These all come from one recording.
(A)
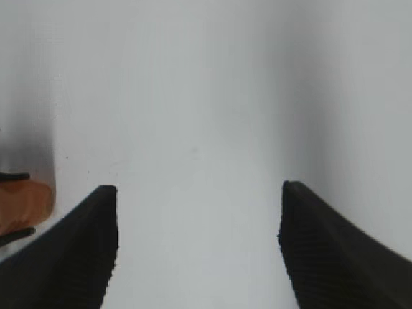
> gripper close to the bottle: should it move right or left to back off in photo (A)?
right
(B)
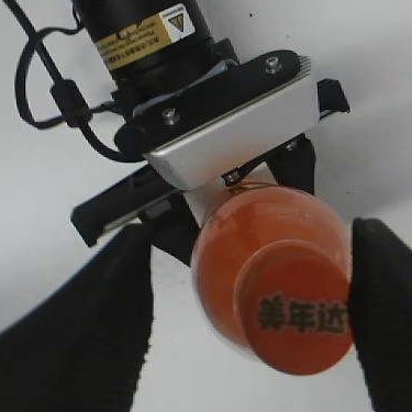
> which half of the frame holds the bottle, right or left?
right
